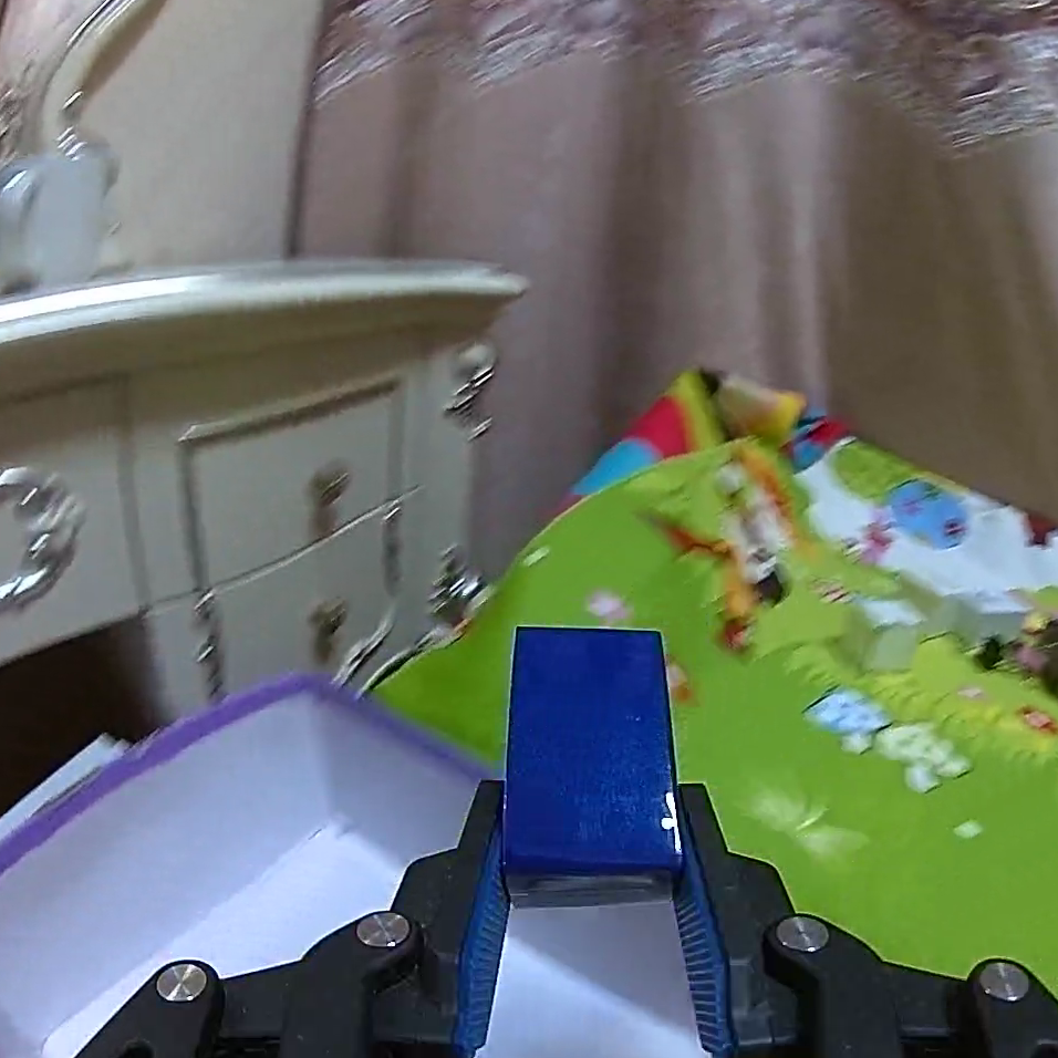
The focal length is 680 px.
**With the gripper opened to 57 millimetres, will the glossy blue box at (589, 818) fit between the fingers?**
Yes

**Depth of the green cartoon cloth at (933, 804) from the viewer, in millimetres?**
317 millimetres

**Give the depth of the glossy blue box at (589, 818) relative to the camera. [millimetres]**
106 millimetres

